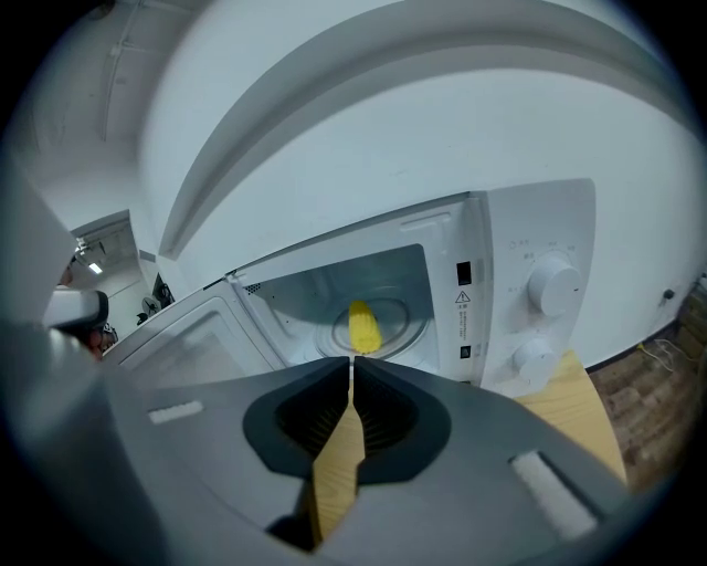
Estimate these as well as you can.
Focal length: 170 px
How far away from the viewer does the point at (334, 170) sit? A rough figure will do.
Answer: 47 centimetres
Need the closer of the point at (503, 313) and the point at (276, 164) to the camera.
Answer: The point at (503, 313)
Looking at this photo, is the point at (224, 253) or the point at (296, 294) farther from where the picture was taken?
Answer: The point at (224, 253)
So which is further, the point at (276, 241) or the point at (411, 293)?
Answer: The point at (276, 241)
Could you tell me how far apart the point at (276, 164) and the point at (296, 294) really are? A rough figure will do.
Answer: 50 centimetres
